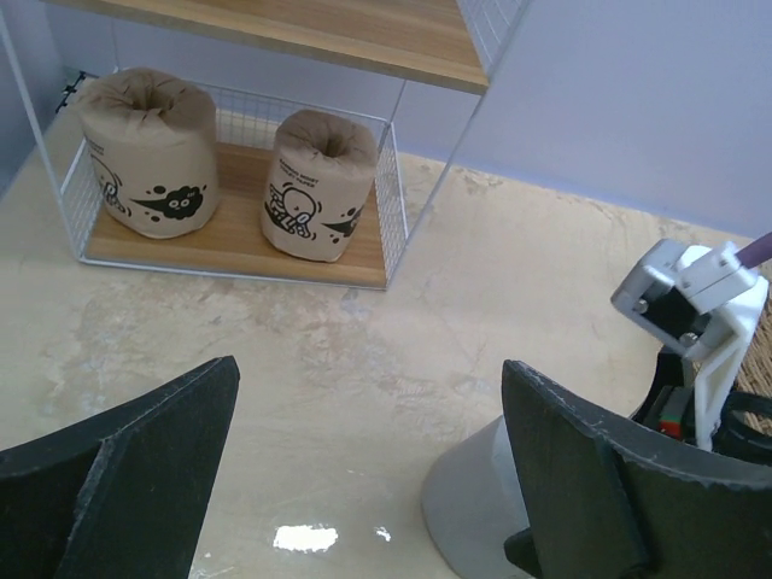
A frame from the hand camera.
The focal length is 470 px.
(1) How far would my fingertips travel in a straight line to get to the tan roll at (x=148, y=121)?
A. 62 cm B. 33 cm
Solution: B
